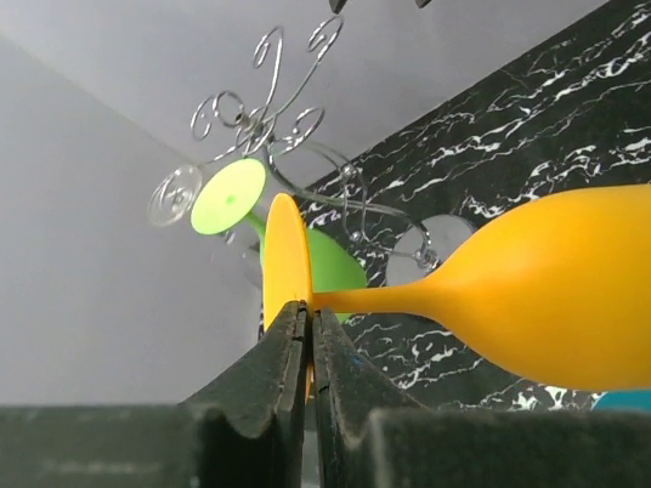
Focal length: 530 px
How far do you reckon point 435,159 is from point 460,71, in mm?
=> 139 mm
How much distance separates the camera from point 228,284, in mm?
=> 908 mm
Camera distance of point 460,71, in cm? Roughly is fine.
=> 80 cm
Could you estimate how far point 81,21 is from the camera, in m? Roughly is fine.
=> 0.73 m
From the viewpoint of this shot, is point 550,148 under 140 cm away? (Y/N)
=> Y
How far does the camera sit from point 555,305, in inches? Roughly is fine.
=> 7 in
